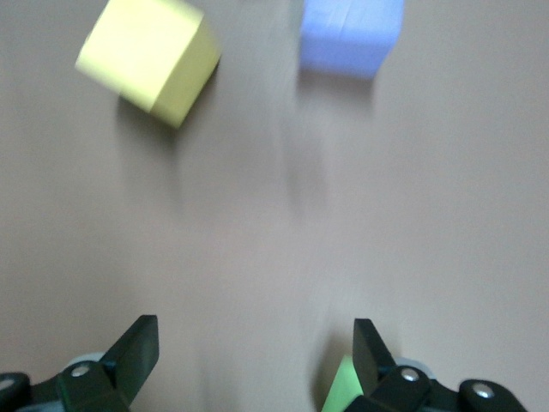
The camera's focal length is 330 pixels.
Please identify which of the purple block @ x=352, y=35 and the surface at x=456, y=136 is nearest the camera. The purple block @ x=352, y=35
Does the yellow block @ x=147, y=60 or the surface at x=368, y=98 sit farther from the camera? The surface at x=368, y=98
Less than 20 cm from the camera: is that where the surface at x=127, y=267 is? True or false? False
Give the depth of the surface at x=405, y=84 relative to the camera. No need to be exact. 27 cm
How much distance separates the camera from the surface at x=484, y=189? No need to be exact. 27 cm
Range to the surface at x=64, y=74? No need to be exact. 28 cm
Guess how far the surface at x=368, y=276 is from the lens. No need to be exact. 27 cm
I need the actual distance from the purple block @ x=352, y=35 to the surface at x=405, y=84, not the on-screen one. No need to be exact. 8 cm
